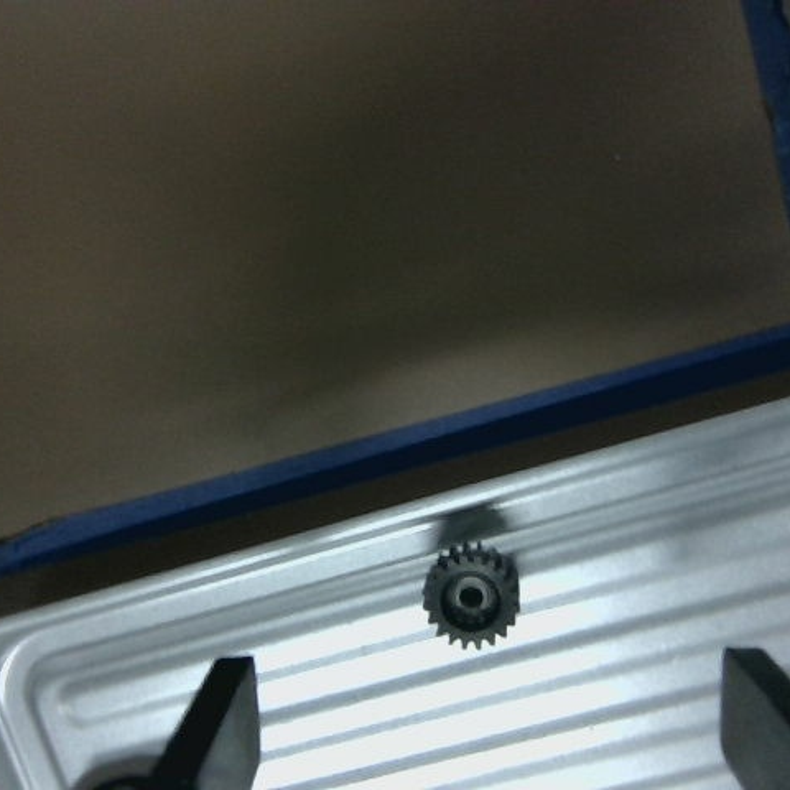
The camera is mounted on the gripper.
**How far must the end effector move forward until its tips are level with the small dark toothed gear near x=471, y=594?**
Estimated 11 millimetres.

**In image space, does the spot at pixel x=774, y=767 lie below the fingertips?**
Yes.

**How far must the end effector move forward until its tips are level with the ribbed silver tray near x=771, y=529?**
Estimated 16 millimetres.

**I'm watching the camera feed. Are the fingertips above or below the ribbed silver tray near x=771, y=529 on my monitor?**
The fingertips appear below the ribbed silver tray near x=771, y=529 in the frame.

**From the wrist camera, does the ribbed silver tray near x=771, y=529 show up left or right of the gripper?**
Right, I think.

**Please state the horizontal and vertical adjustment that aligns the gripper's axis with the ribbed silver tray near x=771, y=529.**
You'd move 66 millimetres to the right and 26 millimetres up.

